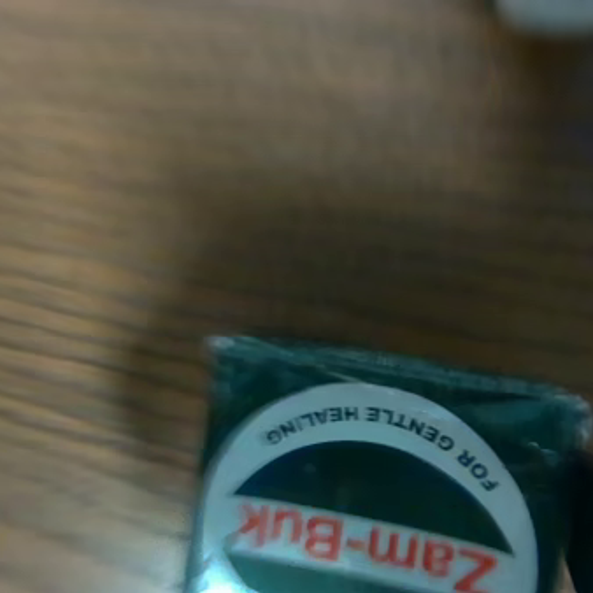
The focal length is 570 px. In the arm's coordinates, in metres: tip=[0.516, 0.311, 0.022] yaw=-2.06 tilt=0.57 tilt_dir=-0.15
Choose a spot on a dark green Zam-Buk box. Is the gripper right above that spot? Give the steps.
Dark green Zam-Buk box: pixel (383, 520)
Going straight down, the gripper lands at: (253, 522)
Offset right in the image ~ 0.021 m
Offset up in the image ~ 0.003 m
Image right, in the arm's axes = (cos(yaw), sin(yaw)) = (cos(-2.06), sin(-2.06)) = (-0.470, -0.883)
Image up, in the arm's axes = (-sin(yaw), cos(yaw)) = (0.883, -0.470)
Move = offset right * image right + offset up * image up = 0.021 * (-0.470, -0.883) + 0.003 * (0.883, -0.470) = (-0.007, -0.020) m
New position = tip + move = (0.516, 0.311) + (-0.007, -0.020) = (0.509, 0.291) m
Distance to move = sqrt((-0.007)**2 + (-0.020)**2) = 0.021 m
Lined up (within 0.02 m)? 0.021 >= 0.02, so no
